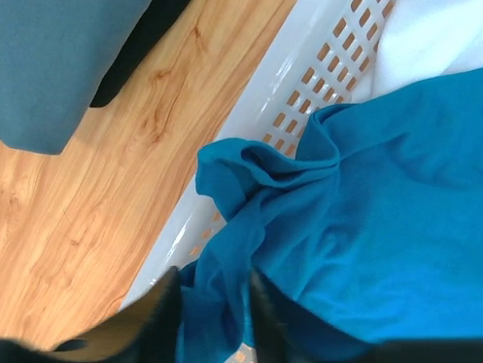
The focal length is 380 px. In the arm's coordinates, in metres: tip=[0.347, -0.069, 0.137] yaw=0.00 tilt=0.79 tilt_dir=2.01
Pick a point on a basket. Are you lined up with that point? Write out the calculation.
Basket: pixel (247, 118)
Spot straight below the gripper: (215, 280)
Error right in the picture: about 0.008 m
Error up in the picture: about 0.063 m
Picture right, in the arm's axes = (cos(yaw), sin(yaw)) = (cos(0.00), sin(0.00)) = (1.000, 0.000)
Picture up, in the arm's axes = (-sin(yaw), cos(yaw)) = (0.000, 1.000)
Move = error right * picture right + error up * picture up = 0.008 * (1.000, 0.000) + 0.063 * (0.000, 1.000) = (0.008, 0.063) m
Goal = tip + move = (0.347, -0.069) + (0.008, 0.063) = (0.355, -0.006) m
Distance to move = sqrt(0.008^2 + 0.063^2) = 0.064 m
Lined up (within 0.02 m)? 0.064 >= 0.02, so no
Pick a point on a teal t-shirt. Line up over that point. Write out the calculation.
Teal t-shirt: pixel (378, 232)
Spot straight below the gripper: (215, 280)
Error right in the picture: about 0.058 m
Error up in the picture: about 0.014 m
Picture right, in the arm's axes = (cos(yaw), sin(yaw)) = (cos(0.00), sin(0.00)) = (1.000, 0.000)
Picture up, in the arm's axes = (-sin(yaw), cos(yaw)) = (0.000, 1.000)
Move = error right * picture right + error up * picture up = 0.058 * (1.000, 0.000) + 0.014 * (0.000, 1.000) = (0.058, 0.014) m
Goal = tip + move = (0.347, -0.069) + (0.058, 0.014) = (0.405, -0.055) m
Distance to move = sqrt(0.058^2 + 0.014^2) = 0.060 m
Lined up before the move (within 0.02 m)? 0.060 >= 0.02, so no
